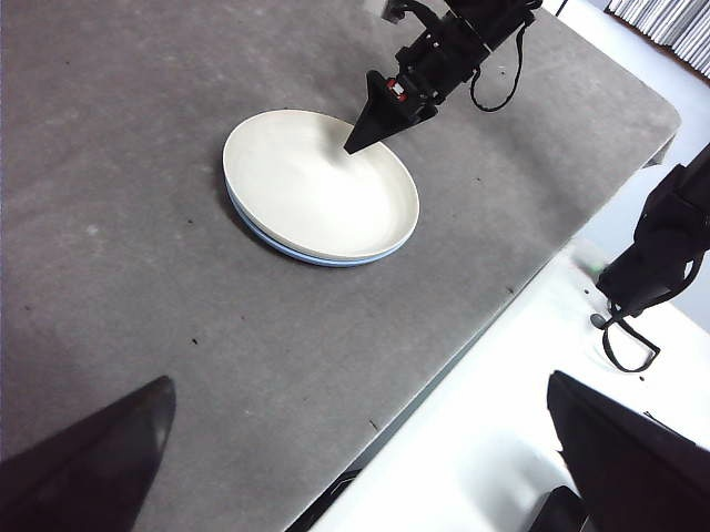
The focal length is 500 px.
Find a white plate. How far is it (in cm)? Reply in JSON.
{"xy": [331, 204], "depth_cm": 52.1}
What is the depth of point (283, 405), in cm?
39.9
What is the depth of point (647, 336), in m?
0.546
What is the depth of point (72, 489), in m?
0.086
